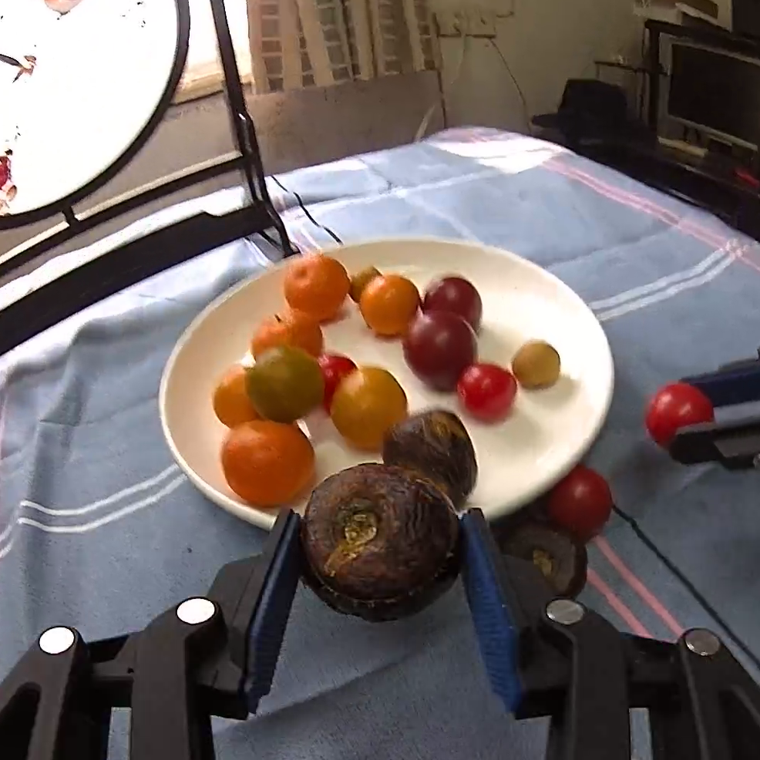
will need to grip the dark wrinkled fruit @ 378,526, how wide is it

roughly 3.6 centimetres

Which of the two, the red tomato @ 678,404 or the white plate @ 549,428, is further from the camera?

the white plate

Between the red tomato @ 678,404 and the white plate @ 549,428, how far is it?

roughly 7.8 centimetres

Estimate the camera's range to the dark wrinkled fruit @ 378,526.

roughly 10.7 centimetres

